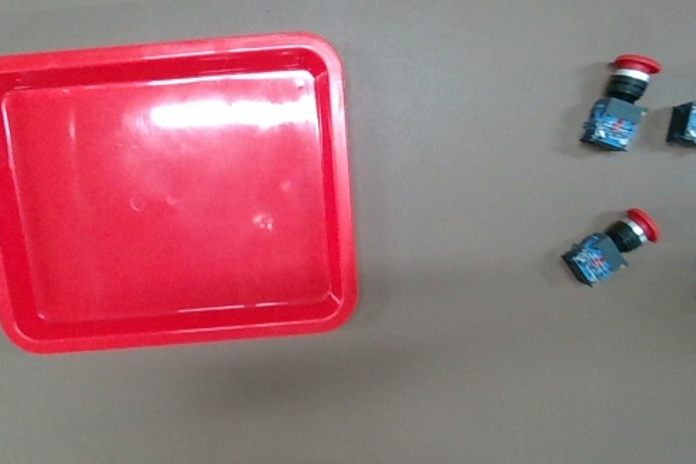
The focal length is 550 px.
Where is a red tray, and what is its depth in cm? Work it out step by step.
Pixel: (164, 194)
Endpoints: (146, 45), (169, 343)
Size in the image = sqrt((169 - 146)^2 + (343 - 45)^2) = 299 px
Physical size: about 26.1 cm
Depth = focal length * physical size / size in the image = 550 * 26.1 / 299 = 48.0 cm
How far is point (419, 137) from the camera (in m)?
0.505
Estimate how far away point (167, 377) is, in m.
0.547
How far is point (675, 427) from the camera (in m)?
0.568
